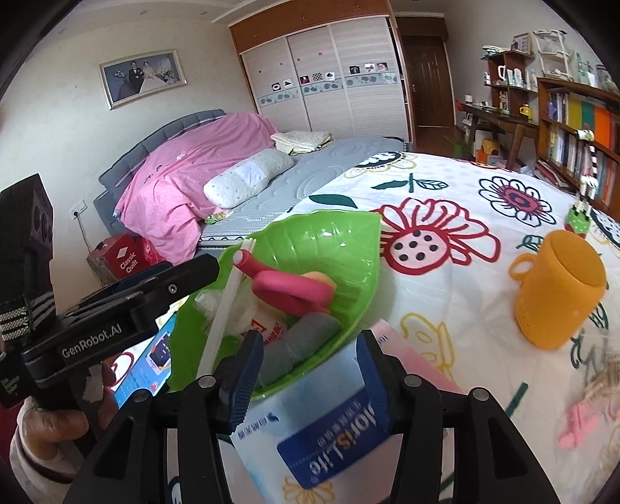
The surface at column 230, row 218 lies at roughly 123.5 cm from the camera.
Measured from the camera, the surface at column 251, row 364 is 9.4 cm away.
The estimated depth of the surface at column 186, row 172 from the camera is 119.6 cm.
The depth gap between the grey cloth roll at column 300, row 341 and the farther surface at column 252, row 77 is 255.2 cm.
Of the two, the pink toy at column 288, row 289 and the pale blue tissue pack at column 310, row 418, the one nearest the camera is the pale blue tissue pack.
Seen from the camera, of the surface at column 120, row 185 and the surface at column 299, row 397 the further one is the surface at column 120, row 185.
Taking depth into account, the surface at column 251, row 364 and the grey cloth roll at column 300, row 341 are 7.7 cm apart.
The distance between the lens and the surface at column 241, row 309 is 18.0 cm.
